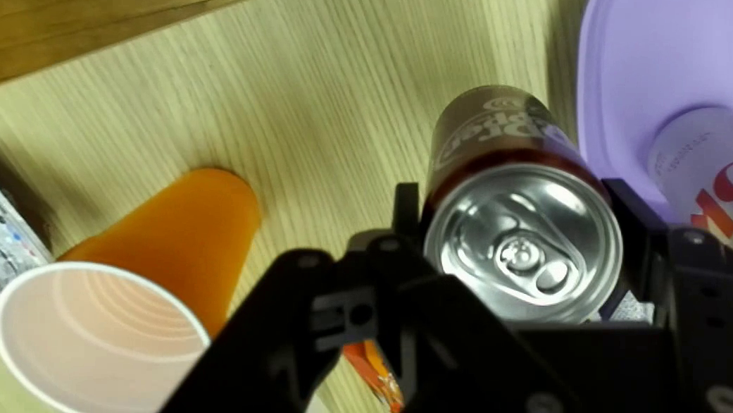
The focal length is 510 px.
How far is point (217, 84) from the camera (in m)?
0.29
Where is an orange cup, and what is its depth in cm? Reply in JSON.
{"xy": [109, 317], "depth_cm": 26.4}
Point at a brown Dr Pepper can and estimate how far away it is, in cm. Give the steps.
Location: (522, 238)
Opposite edges: (425, 201), (609, 206)
Apparent size = √((609 − 425)² + (206 − 201)²) = 184 px
True size ≈ 4.9 cm
Depth = focal length × true size / apparent size = 510 × 4.9 / 184 = 13.6 cm
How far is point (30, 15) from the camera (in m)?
1.01
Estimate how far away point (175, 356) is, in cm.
26.2
